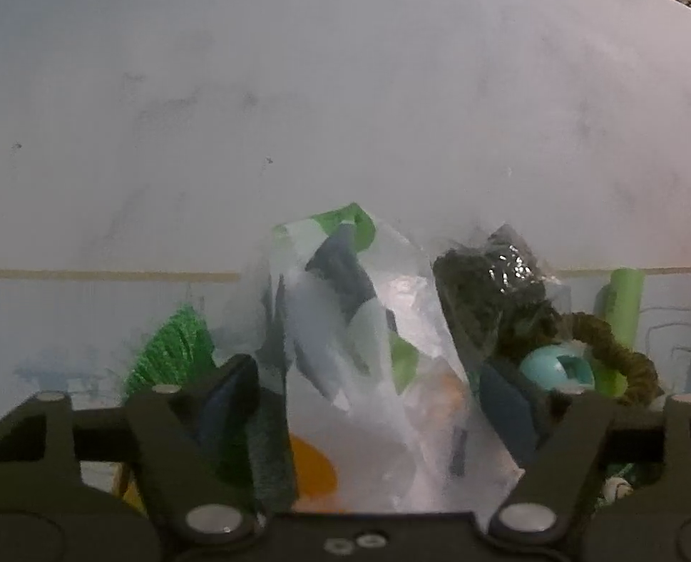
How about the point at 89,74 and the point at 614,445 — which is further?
the point at 89,74

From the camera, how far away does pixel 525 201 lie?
248mm

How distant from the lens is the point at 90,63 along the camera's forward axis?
233 millimetres

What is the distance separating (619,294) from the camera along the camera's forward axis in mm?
221

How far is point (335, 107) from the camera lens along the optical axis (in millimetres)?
248

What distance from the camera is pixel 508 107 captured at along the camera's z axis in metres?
0.27

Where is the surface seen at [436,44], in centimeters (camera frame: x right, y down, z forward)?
(5.1, -13.5, 28.0)

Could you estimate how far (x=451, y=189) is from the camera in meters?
0.24

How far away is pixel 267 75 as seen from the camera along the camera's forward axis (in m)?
0.25

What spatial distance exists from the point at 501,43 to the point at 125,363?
273mm

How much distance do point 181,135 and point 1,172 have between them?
88 mm

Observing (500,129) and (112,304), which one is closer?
(112,304)

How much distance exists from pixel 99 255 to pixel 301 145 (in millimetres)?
101

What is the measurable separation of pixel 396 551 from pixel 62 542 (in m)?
0.04

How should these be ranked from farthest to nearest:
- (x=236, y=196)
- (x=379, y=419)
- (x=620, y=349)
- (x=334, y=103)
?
(x=334, y=103)
(x=236, y=196)
(x=620, y=349)
(x=379, y=419)

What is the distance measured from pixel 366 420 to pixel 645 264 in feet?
0.66

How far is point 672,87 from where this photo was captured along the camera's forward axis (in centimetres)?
32.1

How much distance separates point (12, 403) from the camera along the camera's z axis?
16.8 centimetres

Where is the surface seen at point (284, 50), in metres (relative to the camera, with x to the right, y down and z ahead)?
(-0.033, -0.118, 0.257)

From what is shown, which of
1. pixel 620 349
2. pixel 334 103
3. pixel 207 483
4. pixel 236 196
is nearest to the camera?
pixel 207 483

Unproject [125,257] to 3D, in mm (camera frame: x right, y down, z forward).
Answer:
(-88, -8, 200)

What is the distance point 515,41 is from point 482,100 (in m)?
0.07

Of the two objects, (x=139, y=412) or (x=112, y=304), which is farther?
(x=112, y=304)
